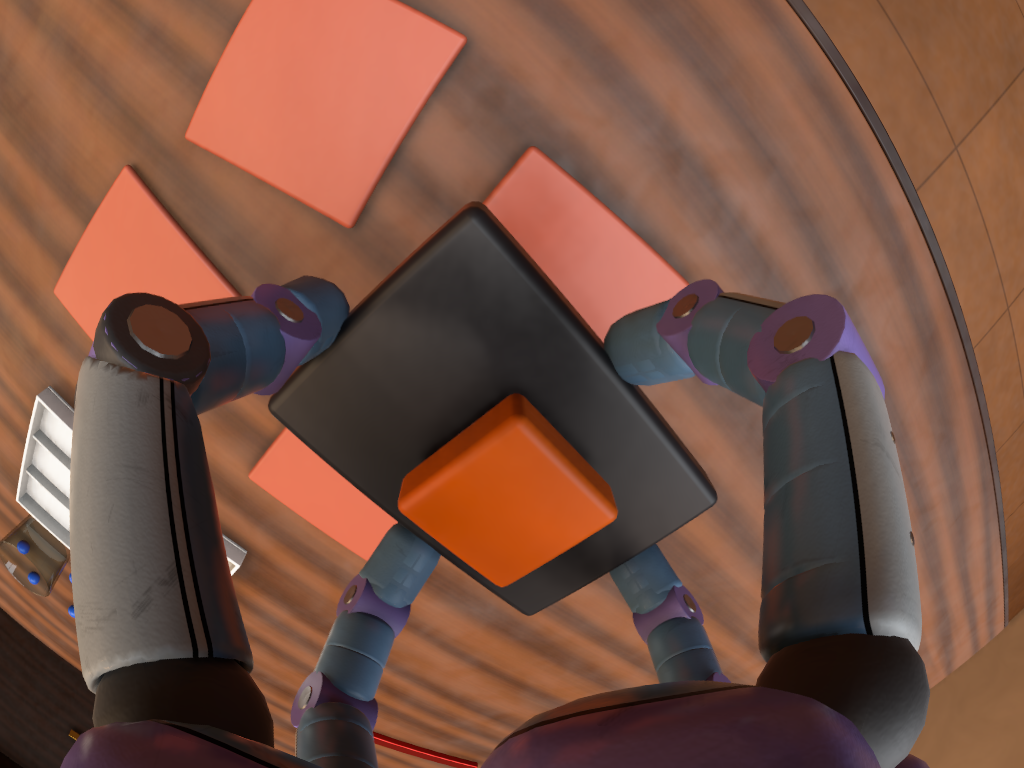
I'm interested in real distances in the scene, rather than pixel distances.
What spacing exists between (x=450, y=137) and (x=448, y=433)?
0.151 metres

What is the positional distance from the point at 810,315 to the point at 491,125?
0.620ft

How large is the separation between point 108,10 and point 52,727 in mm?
2374

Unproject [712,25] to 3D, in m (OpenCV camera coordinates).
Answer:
(0.099, -0.177, 0.199)

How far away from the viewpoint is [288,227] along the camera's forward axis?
24.0 centimetres

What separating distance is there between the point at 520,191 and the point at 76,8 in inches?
11.71

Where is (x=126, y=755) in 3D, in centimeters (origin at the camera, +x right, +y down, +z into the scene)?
(-3.4, 3.3, 2.8)

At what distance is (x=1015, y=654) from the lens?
1.901 metres

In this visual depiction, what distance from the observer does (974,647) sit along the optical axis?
52.6 centimetres

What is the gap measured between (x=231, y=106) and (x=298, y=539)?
280 millimetres

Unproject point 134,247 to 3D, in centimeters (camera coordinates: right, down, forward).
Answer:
(-21.4, -7.7, 23.1)

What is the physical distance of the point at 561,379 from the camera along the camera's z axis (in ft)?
0.474

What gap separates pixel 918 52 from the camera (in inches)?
31.06

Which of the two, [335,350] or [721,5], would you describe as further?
[721,5]

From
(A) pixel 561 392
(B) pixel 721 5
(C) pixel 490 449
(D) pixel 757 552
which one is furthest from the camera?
(D) pixel 757 552

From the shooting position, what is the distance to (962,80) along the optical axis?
80.4cm

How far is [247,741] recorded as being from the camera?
0.039 metres

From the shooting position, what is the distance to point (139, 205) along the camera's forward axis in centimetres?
22.1

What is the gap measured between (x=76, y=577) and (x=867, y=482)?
101 mm

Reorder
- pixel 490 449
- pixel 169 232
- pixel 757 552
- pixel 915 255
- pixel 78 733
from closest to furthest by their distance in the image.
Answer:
pixel 490 449 → pixel 169 232 → pixel 915 255 → pixel 757 552 → pixel 78 733

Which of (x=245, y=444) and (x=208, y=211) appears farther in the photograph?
(x=245, y=444)

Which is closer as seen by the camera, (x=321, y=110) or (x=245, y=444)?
(x=321, y=110)

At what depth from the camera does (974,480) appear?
34.4 cm
